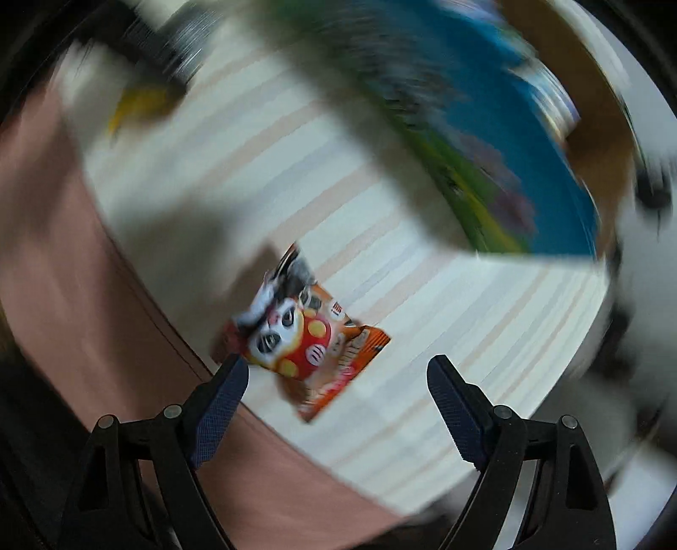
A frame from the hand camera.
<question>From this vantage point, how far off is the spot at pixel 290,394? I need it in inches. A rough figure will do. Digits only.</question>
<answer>6</answer>
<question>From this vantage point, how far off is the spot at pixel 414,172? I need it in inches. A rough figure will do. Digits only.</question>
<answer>6</answer>
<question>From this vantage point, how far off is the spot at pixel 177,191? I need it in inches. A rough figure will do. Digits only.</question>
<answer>5</answer>
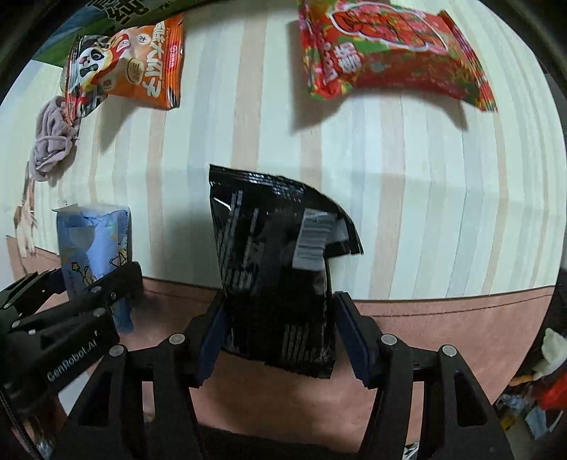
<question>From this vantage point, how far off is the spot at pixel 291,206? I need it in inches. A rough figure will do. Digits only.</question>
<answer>4</answer>
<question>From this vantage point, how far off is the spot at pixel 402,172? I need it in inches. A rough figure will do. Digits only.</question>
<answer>4</answer>
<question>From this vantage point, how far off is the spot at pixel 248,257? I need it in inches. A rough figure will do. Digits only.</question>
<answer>4</answer>
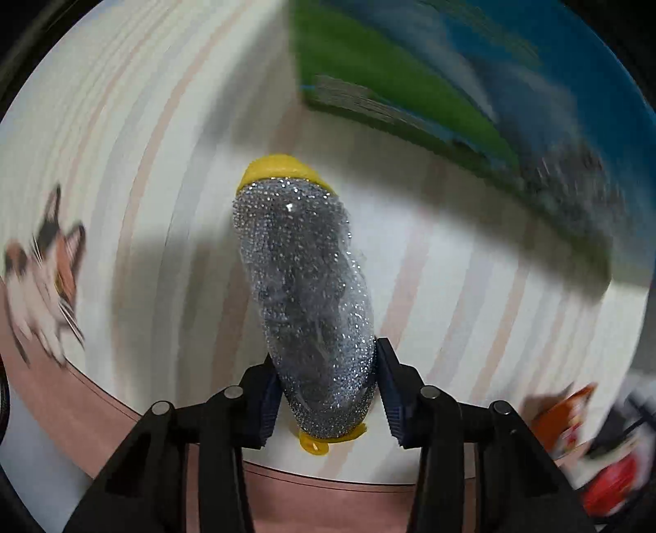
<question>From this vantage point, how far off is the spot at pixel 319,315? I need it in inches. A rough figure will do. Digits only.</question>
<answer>4</answer>
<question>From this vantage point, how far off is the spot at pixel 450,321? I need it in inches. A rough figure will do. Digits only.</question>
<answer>7</answer>
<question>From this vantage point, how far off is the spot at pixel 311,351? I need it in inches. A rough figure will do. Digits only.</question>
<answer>4</answer>
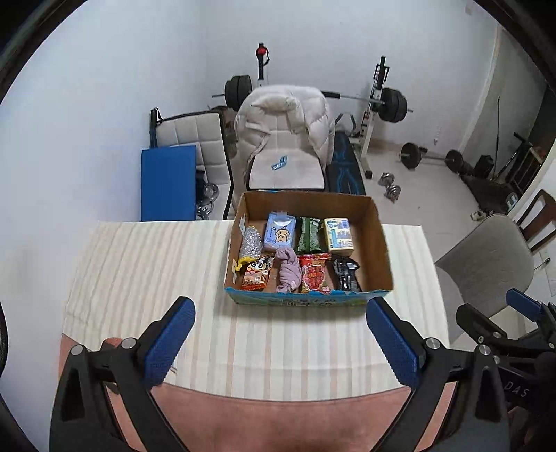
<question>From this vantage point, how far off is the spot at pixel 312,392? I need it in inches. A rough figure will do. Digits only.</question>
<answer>14</answer>
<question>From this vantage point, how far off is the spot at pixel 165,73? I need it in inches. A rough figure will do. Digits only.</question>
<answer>33</answer>
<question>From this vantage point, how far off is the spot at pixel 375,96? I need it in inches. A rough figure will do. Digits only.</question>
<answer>54</answer>
